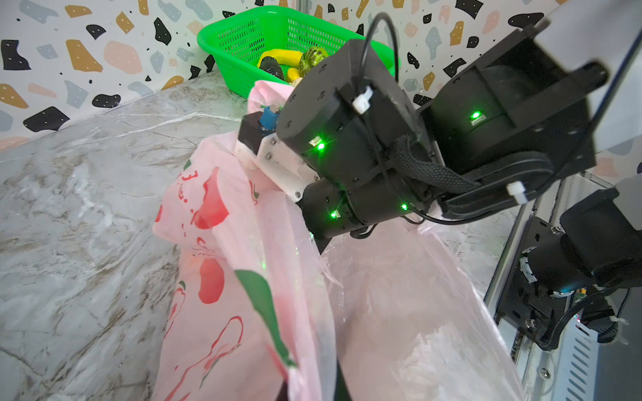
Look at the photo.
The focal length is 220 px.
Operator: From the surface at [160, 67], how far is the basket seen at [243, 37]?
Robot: About 19.3 cm
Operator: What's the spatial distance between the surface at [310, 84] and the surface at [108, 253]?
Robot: About 33.7 cm
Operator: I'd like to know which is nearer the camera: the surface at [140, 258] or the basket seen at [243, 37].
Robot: The surface at [140, 258]
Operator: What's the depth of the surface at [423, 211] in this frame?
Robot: About 16.1 cm
